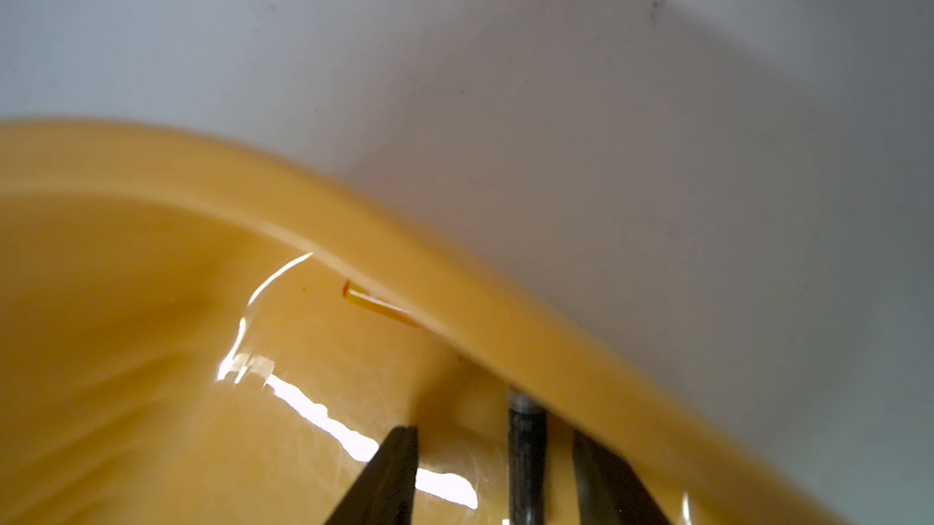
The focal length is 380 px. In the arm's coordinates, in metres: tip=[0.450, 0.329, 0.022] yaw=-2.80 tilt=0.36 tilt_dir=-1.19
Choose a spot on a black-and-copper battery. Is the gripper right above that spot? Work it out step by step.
Black-and-copper battery: at (526, 412)
Spot straight below the gripper: (492, 438)
Offset right in the picture ~ 0.008 m
Offset up in the picture ~ 0.011 m
Picture right, in the arm's axes = (cos(yaw), sin(yaw)) = (cos(-2.80), sin(-2.80)) = (-0.942, -0.335)
Picture up, in the arm's axes = (-sin(yaw), cos(yaw)) = (0.335, -0.942)
Move = offset right * picture right + offset up * picture up = 0.008 * (-0.942, -0.335) + 0.011 * (0.335, -0.942) = (-0.004, -0.013) m
Goal = tip + move = (0.450, 0.329) + (-0.004, -0.013) = (0.446, 0.316) m
Distance to move = sqrt((-0.004)**2 + (-0.013)**2) = 0.014 m
Lined up (within 0.02 m)? 0.014 < 0.02, so yes
